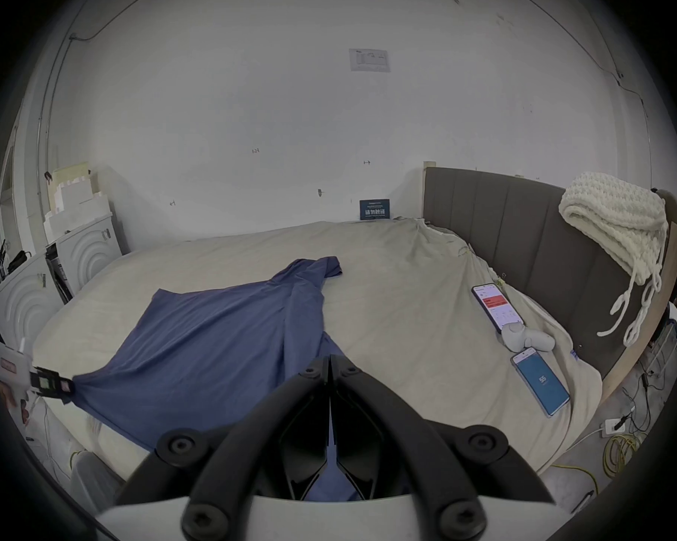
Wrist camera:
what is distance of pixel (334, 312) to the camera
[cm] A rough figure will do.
Approximately 48 centimetres.
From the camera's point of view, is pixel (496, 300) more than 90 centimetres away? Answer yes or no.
No.
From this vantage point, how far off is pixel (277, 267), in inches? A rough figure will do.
It's 28 inches away.
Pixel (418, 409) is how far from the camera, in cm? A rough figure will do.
Estimated at 26 centimetres.
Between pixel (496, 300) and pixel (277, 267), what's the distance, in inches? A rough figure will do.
Close to 26 inches.
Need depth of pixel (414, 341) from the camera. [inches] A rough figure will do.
Estimated at 15 inches.
